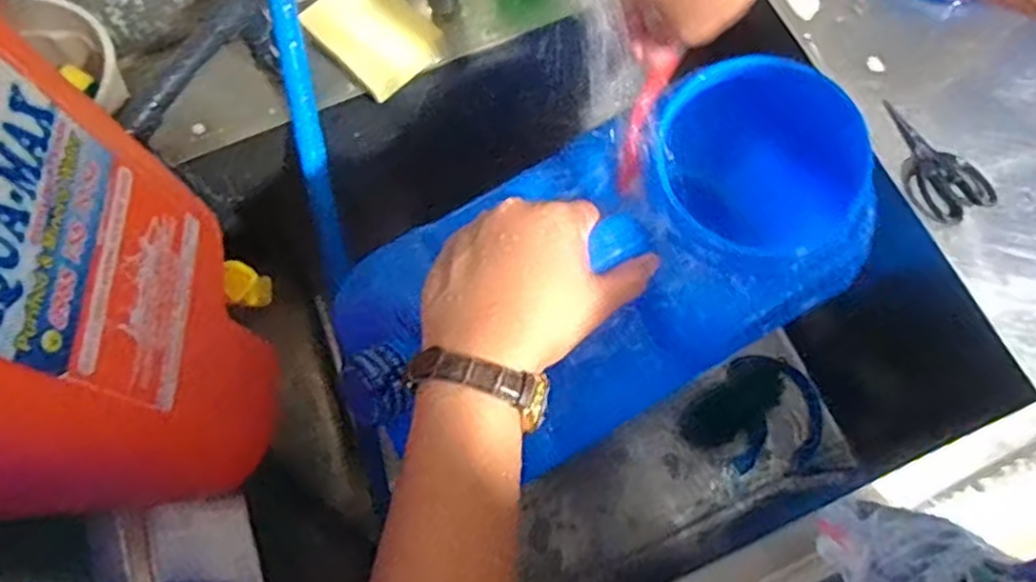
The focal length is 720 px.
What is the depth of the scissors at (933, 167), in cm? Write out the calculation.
Edges: (884, 109), (997, 195)
True span parallel to the image plane ~ 11.2 cm
Span in pixels = sqrt((997 - 884)**2 + (195 - 109)**2) = 142 px
Distance = focal length * true span / span in pixels = 720 * 11.2 / 142 = 56.8 cm
